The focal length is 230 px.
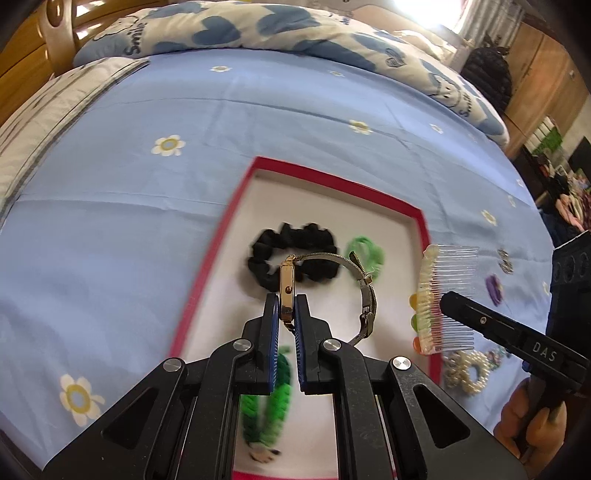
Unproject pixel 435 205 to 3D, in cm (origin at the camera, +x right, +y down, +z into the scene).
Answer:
(23.6, -5.9, 29.8)

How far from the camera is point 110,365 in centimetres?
12.2

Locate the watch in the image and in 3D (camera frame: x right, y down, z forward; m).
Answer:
(286,291), at (0.001, 0.025, 0.118)

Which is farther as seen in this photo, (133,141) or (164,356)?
(133,141)

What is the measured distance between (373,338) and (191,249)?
0.18 m

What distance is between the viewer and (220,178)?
242 millimetres

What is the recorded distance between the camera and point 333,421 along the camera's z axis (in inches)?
5.37

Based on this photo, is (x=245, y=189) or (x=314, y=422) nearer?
(x=314, y=422)

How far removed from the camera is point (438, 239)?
0.869 feet

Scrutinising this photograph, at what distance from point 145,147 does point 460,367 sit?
0.47 meters

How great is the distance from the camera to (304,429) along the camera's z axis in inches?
5.10

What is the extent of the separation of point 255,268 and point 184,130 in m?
0.24

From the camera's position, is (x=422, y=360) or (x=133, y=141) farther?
(x=133, y=141)

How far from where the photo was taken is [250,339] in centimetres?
8.6

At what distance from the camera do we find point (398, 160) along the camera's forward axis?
333 millimetres

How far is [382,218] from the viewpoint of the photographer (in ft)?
0.85

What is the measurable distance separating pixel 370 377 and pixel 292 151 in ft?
0.92

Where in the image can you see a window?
[424, 14]

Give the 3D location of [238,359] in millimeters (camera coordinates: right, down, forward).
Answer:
(-16, 40, 70)

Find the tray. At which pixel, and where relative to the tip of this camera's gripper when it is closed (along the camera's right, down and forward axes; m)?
(207,266), offset (-0.059, -0.017, 0.037)
